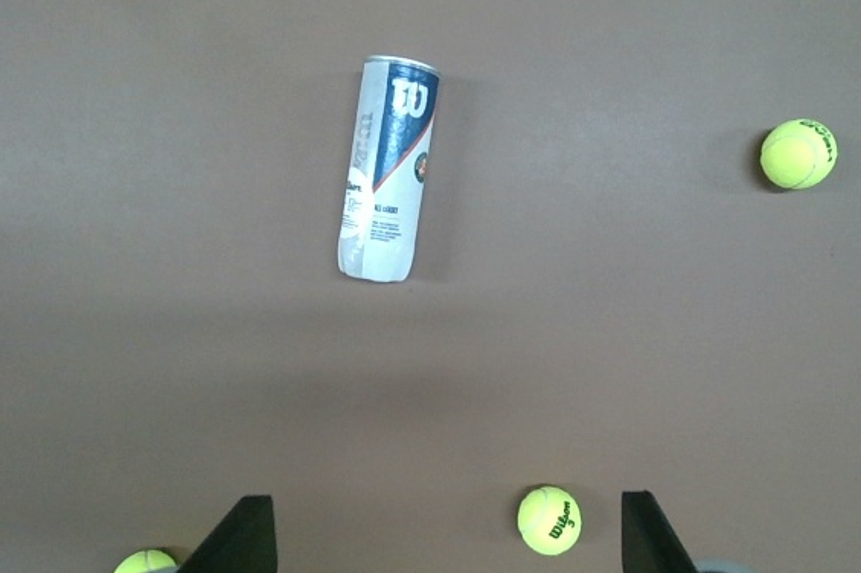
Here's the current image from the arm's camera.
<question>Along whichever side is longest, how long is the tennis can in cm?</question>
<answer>close to 21.1 cm</answer>
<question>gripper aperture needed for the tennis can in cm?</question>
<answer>Probably around 7.3 cm.</answer>
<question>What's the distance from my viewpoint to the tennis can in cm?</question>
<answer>55.6 cm or so.</answer>
